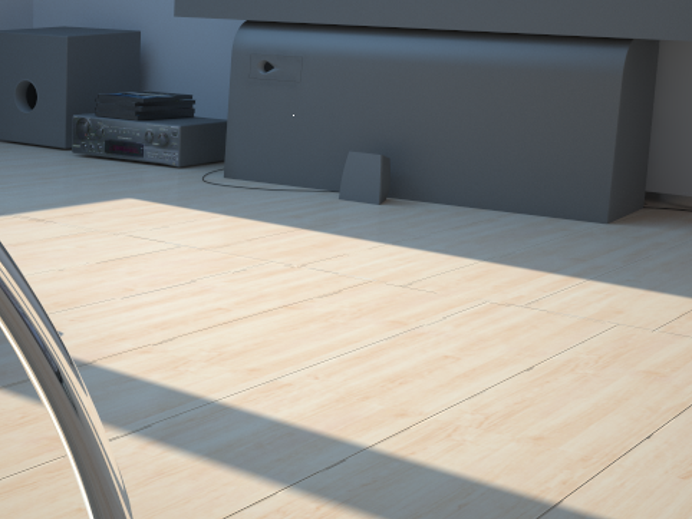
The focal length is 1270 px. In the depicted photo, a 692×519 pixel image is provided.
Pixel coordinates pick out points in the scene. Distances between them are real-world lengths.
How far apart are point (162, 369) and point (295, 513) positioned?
0.55 meters

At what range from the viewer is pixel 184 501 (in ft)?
4.46

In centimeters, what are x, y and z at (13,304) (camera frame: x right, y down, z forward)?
(-22, 3, 84)

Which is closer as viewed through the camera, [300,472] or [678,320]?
[300,472]

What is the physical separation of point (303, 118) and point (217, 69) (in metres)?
0.93

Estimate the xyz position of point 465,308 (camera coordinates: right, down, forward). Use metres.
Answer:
(0.22, 0.09, 2.36)

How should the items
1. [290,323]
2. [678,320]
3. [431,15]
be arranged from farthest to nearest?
[431,15] > [678,320] > [290,323]

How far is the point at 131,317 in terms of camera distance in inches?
84.2

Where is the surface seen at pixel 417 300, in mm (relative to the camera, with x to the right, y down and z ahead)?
(132, 76, 2405)

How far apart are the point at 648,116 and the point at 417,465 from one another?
243 cm

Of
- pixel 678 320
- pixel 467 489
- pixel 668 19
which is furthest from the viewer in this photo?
pixel 668 19

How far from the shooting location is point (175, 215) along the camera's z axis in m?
3.21

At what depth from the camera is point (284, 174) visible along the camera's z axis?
12.8 ft

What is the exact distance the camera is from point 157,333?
205 centimetres

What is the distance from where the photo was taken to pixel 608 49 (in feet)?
11.3

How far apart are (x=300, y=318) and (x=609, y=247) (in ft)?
3.81

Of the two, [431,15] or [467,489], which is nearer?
[467,489]

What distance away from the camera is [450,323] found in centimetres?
224

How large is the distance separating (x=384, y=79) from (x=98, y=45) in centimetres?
133

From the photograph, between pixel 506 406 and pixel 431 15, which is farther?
pixel 431 15

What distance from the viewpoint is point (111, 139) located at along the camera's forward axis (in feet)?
14.0

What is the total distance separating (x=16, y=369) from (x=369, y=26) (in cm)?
224

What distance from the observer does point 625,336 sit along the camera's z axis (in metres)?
2.23
